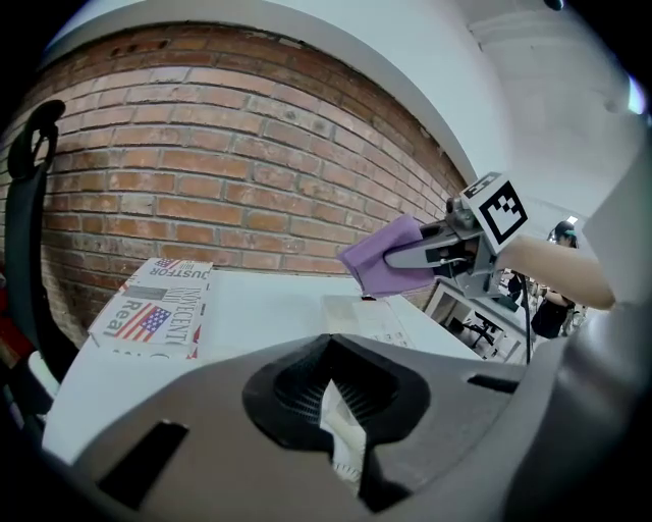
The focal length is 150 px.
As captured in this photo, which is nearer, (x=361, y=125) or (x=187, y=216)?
(x=187, y=216)

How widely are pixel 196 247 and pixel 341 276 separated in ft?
1.602

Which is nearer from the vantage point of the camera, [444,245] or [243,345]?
[444,245]

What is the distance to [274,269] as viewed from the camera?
46.2 cm

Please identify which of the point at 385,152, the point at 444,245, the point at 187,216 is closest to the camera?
the point at 444,245

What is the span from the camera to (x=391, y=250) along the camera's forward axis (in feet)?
0.693

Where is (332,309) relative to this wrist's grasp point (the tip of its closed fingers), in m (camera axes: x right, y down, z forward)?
(0.001, 0.035, 0.159)

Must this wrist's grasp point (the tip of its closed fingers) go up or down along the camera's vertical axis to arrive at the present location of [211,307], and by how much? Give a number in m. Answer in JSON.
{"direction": "down", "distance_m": 0.040}

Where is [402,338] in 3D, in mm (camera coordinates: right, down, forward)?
(140, 146, 250)

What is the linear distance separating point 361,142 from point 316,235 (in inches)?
13.28

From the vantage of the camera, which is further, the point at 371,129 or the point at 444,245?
the point at 371,129

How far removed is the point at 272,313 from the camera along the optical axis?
0.302m

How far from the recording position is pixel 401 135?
1.517 feet

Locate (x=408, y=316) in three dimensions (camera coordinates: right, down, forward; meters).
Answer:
(0.243, 0.171, 0.419)

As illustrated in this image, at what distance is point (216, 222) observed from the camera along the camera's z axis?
34.2 centimetres

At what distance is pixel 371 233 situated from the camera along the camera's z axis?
57.6 cm

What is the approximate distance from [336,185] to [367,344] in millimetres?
456

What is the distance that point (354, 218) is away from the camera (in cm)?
51.6

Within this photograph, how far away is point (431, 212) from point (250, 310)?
0.897 metres

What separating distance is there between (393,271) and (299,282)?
29.9cm

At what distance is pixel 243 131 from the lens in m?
0.284

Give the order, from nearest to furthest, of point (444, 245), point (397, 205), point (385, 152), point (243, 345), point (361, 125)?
point (444, 245), point (243, 345), point (361, 125), point (385, 152), point (397, 205)

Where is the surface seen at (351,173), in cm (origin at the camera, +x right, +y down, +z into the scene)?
(7.8, -27.5, 45.0)

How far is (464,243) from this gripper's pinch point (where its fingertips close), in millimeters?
181

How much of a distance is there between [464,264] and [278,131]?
0.484 metres

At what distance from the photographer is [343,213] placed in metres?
0.492

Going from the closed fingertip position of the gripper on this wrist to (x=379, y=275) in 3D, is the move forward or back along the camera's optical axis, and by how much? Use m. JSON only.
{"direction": "forward", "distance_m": 0.127}
